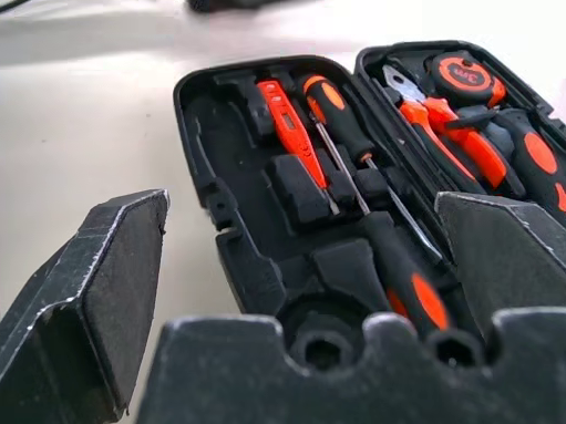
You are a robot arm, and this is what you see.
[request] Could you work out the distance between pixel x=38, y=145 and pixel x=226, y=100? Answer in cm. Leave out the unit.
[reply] 13.3
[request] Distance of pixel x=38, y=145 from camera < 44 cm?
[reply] yes
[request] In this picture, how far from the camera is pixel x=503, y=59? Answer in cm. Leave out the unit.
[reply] 39.6
